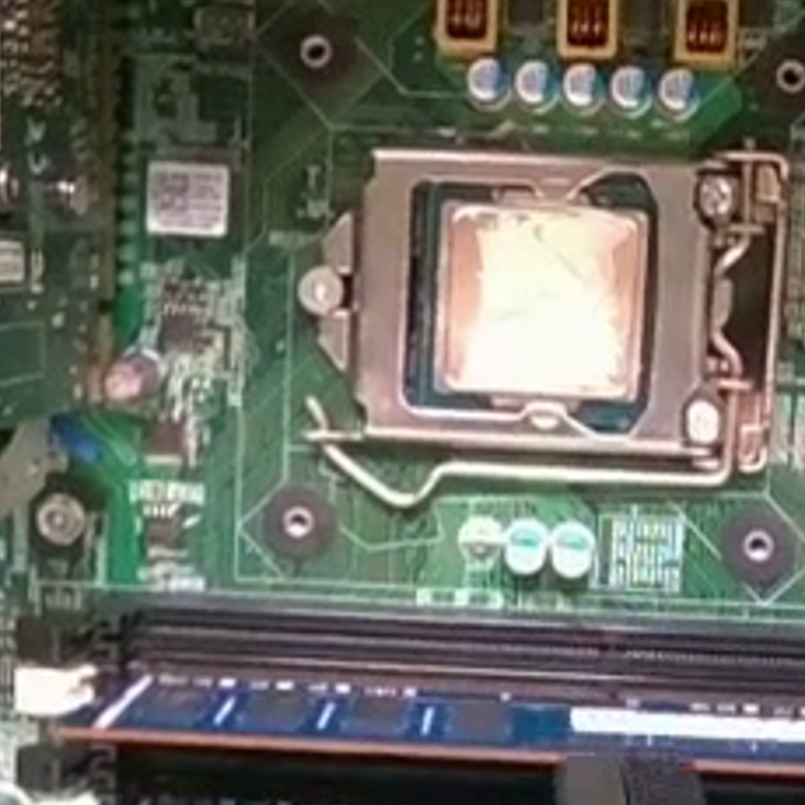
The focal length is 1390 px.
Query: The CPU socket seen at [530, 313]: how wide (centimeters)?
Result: It's about 5.1 cm across.
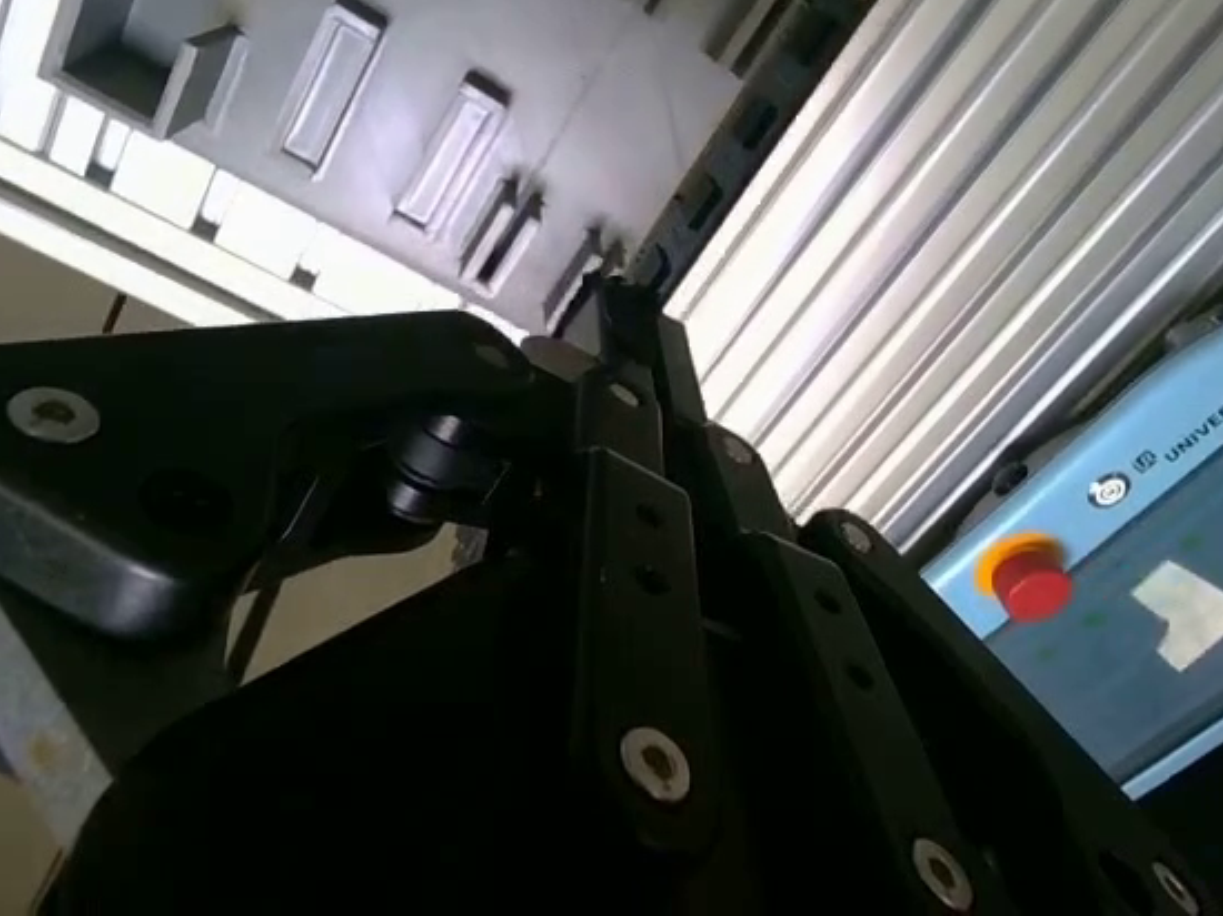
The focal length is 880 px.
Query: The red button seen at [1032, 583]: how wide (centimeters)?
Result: It's about 2.6 cm across.
